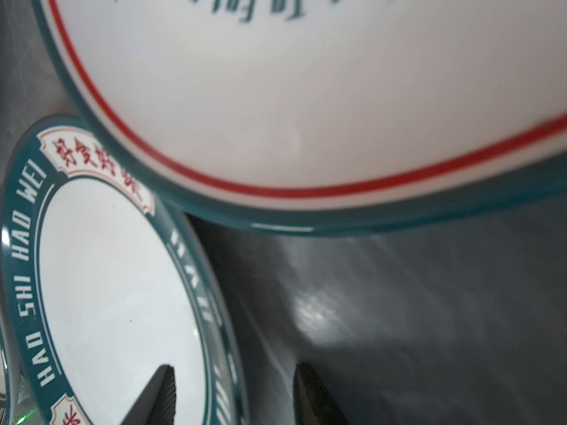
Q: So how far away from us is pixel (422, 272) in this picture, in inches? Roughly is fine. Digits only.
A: 3
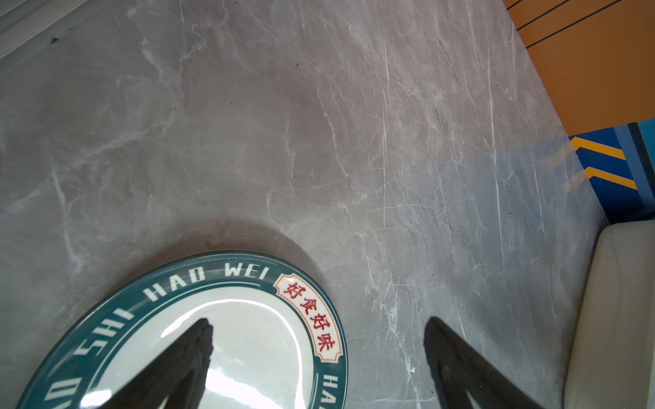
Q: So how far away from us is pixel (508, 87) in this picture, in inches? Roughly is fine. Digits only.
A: 14
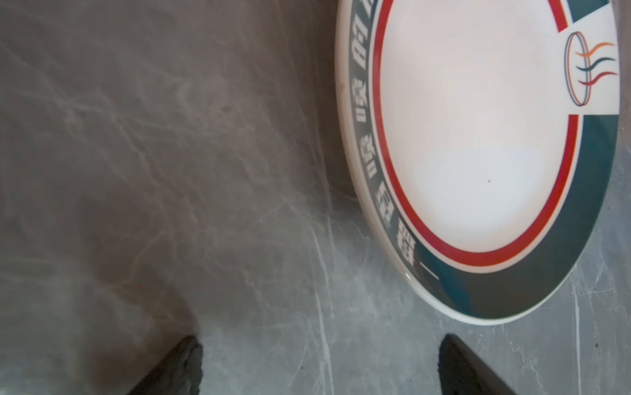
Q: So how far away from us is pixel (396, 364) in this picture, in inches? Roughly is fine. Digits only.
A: 6
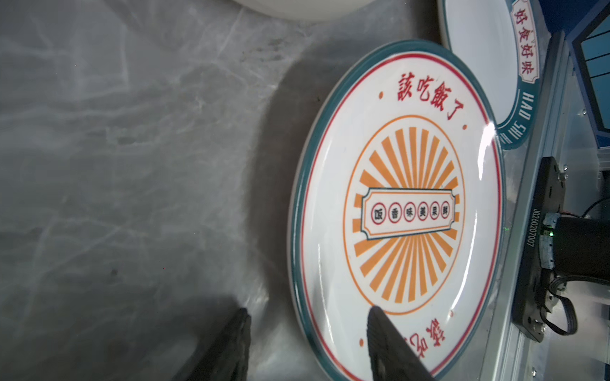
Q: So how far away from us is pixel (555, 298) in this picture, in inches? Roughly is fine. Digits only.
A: 10
